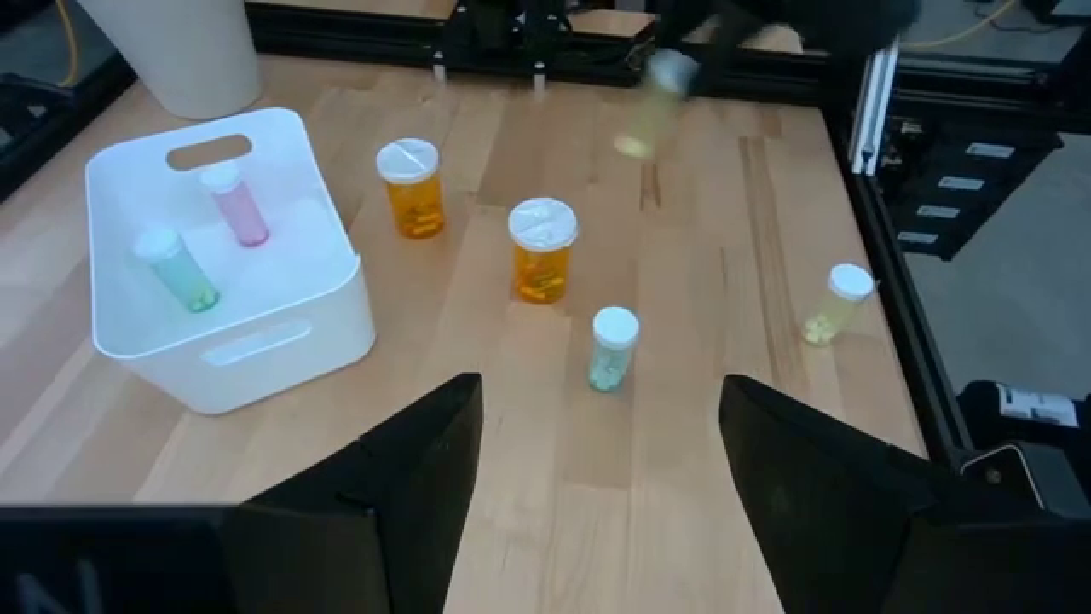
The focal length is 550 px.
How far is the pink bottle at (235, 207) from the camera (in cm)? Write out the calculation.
Physical size ~ 6.3 cm
Endpoints: (214, 164), (254, 244)
Apparent size = sqrt((254 - 214)**2 + (244 - 164)**2) = 89 px
Distance = focal length * physical size / apparent size = 550 * 6.3 / 89 = 38.9 cm
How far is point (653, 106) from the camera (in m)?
0.363
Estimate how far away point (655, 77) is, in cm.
34.5
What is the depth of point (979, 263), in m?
1.618
